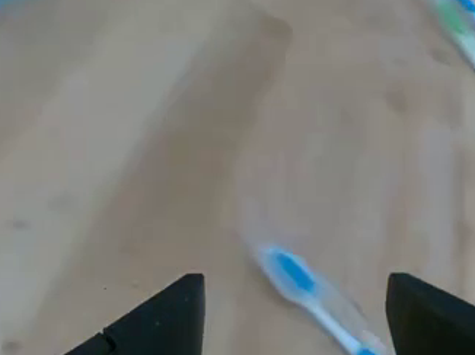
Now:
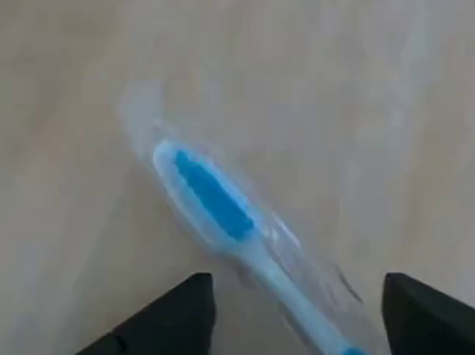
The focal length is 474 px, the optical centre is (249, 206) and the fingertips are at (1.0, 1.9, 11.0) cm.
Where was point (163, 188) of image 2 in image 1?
[266, 273]
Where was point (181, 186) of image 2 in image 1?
[277, 268]
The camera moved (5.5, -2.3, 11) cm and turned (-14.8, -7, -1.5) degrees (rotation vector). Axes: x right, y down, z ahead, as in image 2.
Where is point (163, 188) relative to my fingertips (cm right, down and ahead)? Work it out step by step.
Match in image 1: (266, 273)
Lens distortion: small
Without the rotation = (266, 273) rotated by (14.8, 7, 1.5) degrees = (325, 151)
Parallax in x = 325 - 163 = 162 px
Pixels from centre = 325 - 249 = 76 px
Depth = (focal length * move right - pixels from centre * move ahead) / parallax = (474 * 5.5 - 76 * 11) / 162 = (2607 - 836) / 162 = 1771 / 162 = 10.9 cm
Right of the camera = (x - centre x) * depth / focal length = (163 - 249) * 10.9 / 474 = -2.0 cm
Down from the camera = (y - centre y) * depth / focal length = (188 - 206) * 10.9 / 474 = -0.4 cm
Offset = (right, down, depth) - fingertips = (-2.0, -0.4, 10.9) - (1.0, 1.9, 11.0) = (-3.0, -2.3, -0.1) cm
Is that point where the fingertips would close? no
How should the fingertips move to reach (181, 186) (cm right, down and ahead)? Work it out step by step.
Match in image 1: (277, 268)
Lens distortion: small
Without the rotation = (277, 268) rotated by (14.8, 7, 1.5) degrees = (336, 146)
Parallax in x = 336 - 181 = 155 px
Pixels from centre = 336 - 249 = 87 px
Depth = (focal length * move right - pixels from centre * move ahead) / parallax = (474 * 5.5 - 87 * 11) / 155 = (2607 - 957) / 155 = 1650 / 155 = 10.6 cm
Right of the camera = (x - centre x) * depth / focal length = (181 - 249) * 10.6 / 474 = -1.5 cm
Down from the camera = (y - centre y) * depth / focal length = (186 - 206) * 10.6 / 474 = -0.4 cm
Offset = (right, down, depth) - fingertips = (-1.5, -0.4, 10.6) - (1.0, 1.9, 11.0) = (-2.5, -2.3, -0.4) cm
Is that point where the fingertips would close? no
